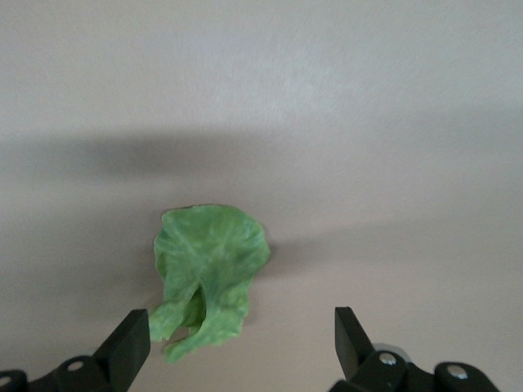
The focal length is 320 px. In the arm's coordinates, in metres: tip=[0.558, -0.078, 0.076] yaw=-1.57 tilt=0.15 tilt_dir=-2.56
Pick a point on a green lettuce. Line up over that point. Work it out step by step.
Green lettuce: pixel (211, 248)
Where the gripper would land: (239, 250)
Offset right in the image ≈ -0.021 m
Offset up in the image ≈ 0.004 m
Image right, in the arm's axes = (cos(yaw), sin(yaw)) = (cos(-1.57), sin(-1.57)) = (0.001, -1.000)
Image up, in the arm's axes = (-sin(yaw), cos(yaw)) = (1.000, 0.001)
Move = offset right · image right + offset up · image up = -0.021 · (0.001, -1.000) + 0.004 · (1.000, 0.001) = (0.004, 0.021) m
Goal = tip + move = (0.558, -0.078) + (0.004, 0.021) = (0.562, -0.057) m
Distance to move = √(0.004² + 0.021²) = 0.021 m
Lined up to begin with (within 0.02 m)? 0.021 ≥ 0.02, so no
